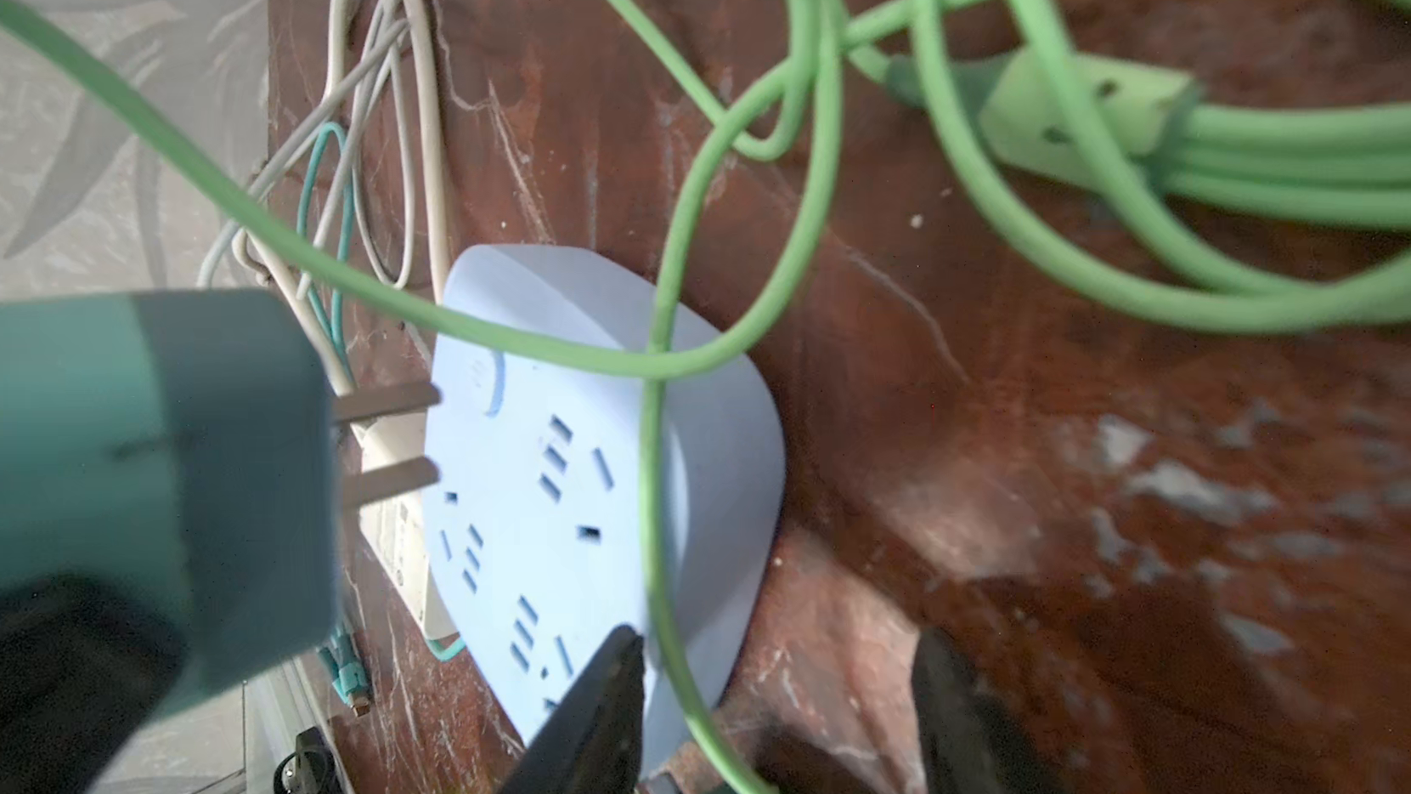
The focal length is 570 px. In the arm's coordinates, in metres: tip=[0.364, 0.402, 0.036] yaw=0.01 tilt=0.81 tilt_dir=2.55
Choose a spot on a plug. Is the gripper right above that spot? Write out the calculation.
Plug: pixel (144, 463)
Going straight down, the gripper lands at: (837, 600)
Offset right in the image ≈ -0.019 m
Offset up in the image ≈ 0.040 m
Image right, in the arm's axes = (cos(yaw), sin(yaw)) = (cos(0.01), sin(0.01)) = (1.000, 0.010)
Image up, in the arm's axes = (-sin(yaw), cos(yaw)) = (-0.010, 1.000)
Move = offset right × image right + offset up × image up = -0.019 × (1.000, 0.010) + 0.040 × (-0.010, 1.000) = (-0.019, 0.040) m
New position = tip + move = (0.364, 0.402) + (-0.019, 0.040) = (0.345, 0.442) m
Distance to move = √((-0.019)² + 0.040²) = 0.044 m
Lined up (within 0.02 m)? 0.044 ≥ 0.02, so no
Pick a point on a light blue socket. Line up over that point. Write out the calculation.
Light blue socket: pixel (595, 446)
Going straight down, the gripper lands at: (837, 600)
Offset right in the image ≈ -0.032 m
Offset up in the image ≈ 0.029 m
Image right, in the arm's axes = (cos(yaw), sin(yaw)) = (cos(0.01), sin(0.01)) = (1.000, 0.010)
Image up, in the arm's axes = (-sin(yaw), cos(yaw)) = (-0.010, 1.000)
Move = offset right × image right + offset up × image up = -0.032 × (1.000, 0.010) + 0.029 × (-0.010, 1.000) = (-0.032, 0.029) m
New position = tip + move = (0.364, 0.402) + (-0.032, 0.029) = (0.332, 0.431) m
Distance to move = √((-0.032)² + 0.029²) = 0.043 m
Lined up before moving (within 0.02 m)? 0.043 ≥ 0.02, so no
